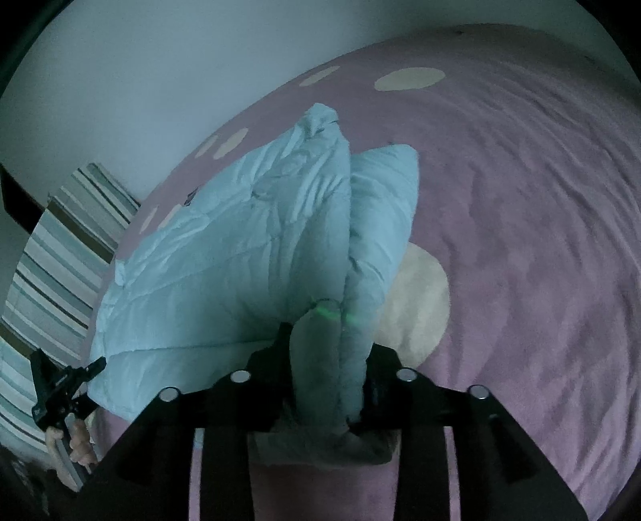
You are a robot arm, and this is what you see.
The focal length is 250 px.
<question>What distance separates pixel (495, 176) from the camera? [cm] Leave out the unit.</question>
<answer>12.1</answer>
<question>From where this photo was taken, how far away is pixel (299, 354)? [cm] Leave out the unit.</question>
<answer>8.7</answer>
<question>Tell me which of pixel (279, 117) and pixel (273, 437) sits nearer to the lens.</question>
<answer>pixel (273, 437)</answer>
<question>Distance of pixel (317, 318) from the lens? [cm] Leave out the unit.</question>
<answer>9.1</answer>
